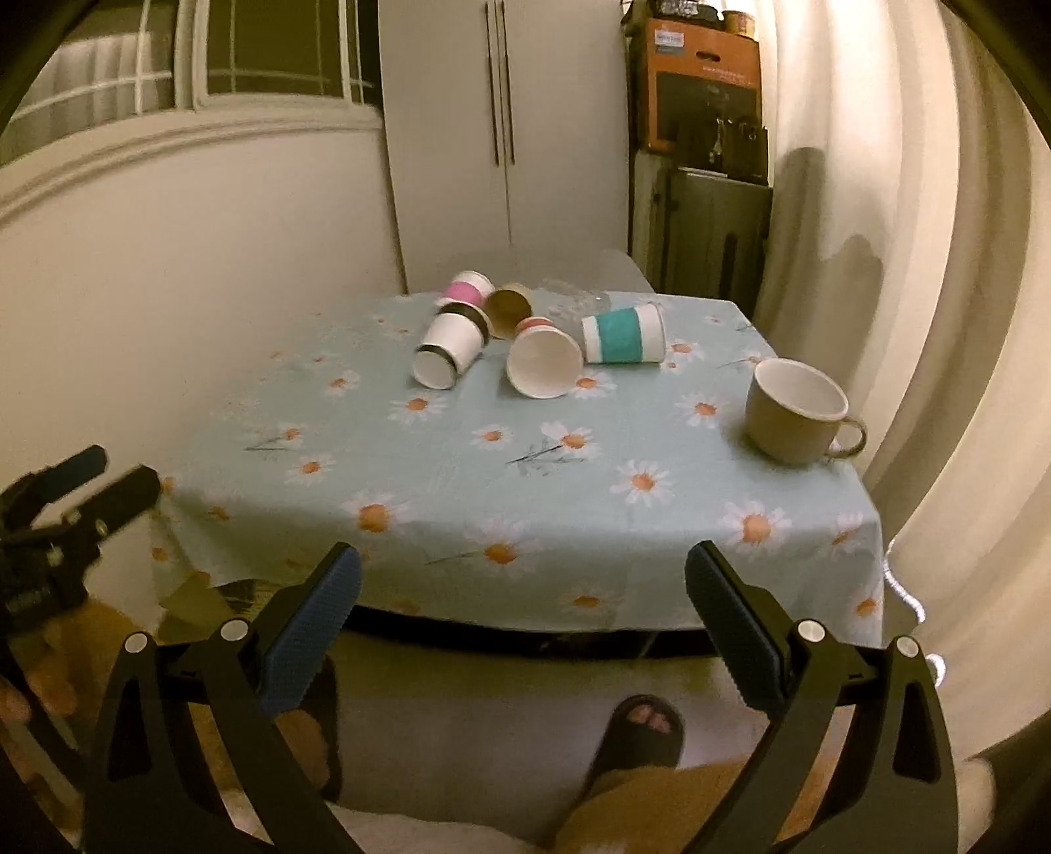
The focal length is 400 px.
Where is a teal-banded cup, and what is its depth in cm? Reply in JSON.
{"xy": [629, 336], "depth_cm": 42.6}
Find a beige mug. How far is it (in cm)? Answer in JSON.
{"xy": [801, 422], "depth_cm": 27.7}
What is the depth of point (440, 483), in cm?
33.1
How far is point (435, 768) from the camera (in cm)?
44.0
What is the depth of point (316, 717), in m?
0.450
